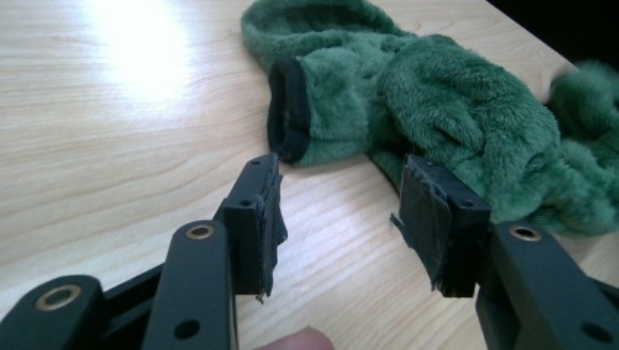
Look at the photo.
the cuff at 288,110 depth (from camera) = 15.4 centimetres.
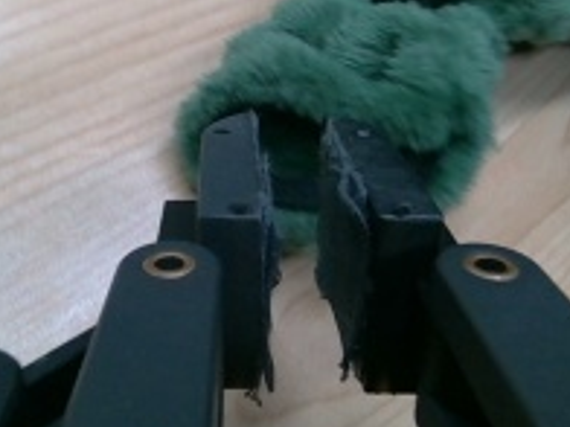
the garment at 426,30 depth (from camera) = 14.1 centimetres.
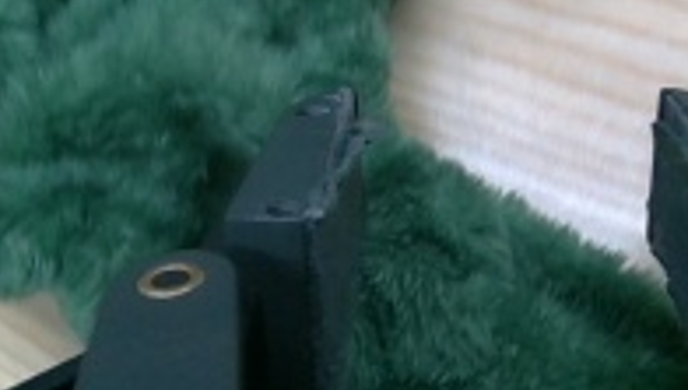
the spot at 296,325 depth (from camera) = 7.5 centimetres.
